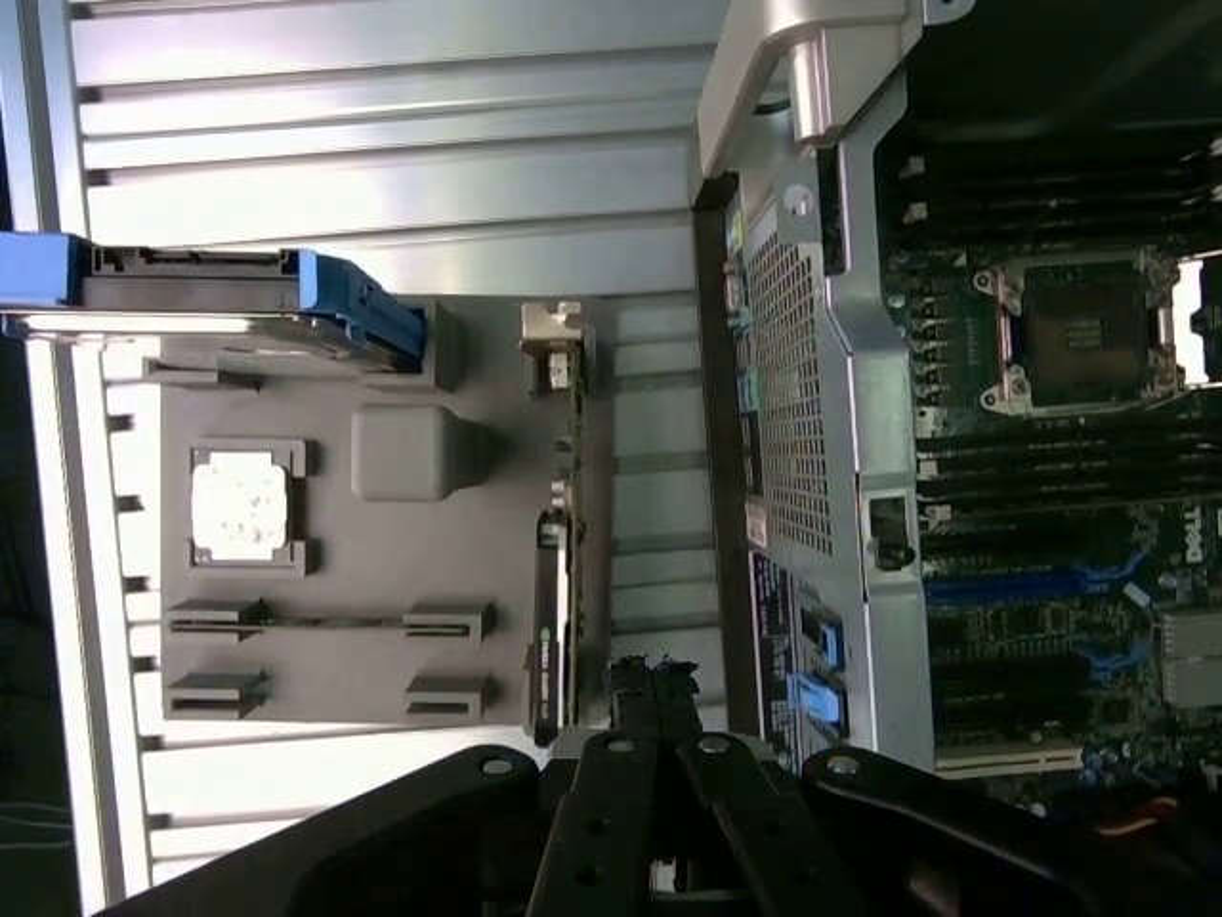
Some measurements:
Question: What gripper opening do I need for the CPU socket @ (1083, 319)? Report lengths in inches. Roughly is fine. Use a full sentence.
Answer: The width of the CPU socket @ (1083, 319) is 3 in.

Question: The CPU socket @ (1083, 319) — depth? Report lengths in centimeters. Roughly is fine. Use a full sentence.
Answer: From the lens, the CPU socket @ (1083, 319) is about 35 cm away.

